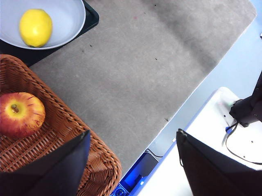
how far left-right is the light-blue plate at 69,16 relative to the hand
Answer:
Estimate: 15.4 cm to the left.
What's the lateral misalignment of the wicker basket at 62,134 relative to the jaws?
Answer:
My estimate is 13.0 cm to the left.
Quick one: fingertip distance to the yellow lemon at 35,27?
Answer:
approx 33.6 cm
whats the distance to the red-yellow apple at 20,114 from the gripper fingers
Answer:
approx 21.9 cm
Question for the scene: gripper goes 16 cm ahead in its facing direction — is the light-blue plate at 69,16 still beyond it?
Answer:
Yep.
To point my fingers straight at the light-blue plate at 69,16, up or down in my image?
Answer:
Move up in the image.
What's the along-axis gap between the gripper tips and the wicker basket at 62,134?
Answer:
It's 17.8 cm.
